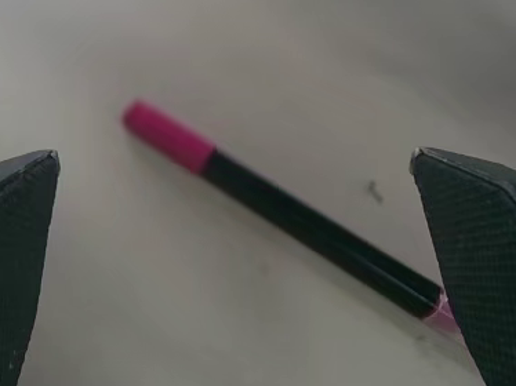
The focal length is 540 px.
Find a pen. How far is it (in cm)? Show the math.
Pixel: (282, 211)
Edge pixels: (127, 109), (437, 307)
Apparent size = √((437 - 127)² + (307 - 109)²) = 368 px
Physical size ≈ 11.2 cm
Distance = focal length × physical size / apparent size = 540 × 11.2 / 368 = 16.4 cm
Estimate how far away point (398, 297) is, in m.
0.156
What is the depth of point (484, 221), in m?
0.077
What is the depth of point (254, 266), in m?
0.157
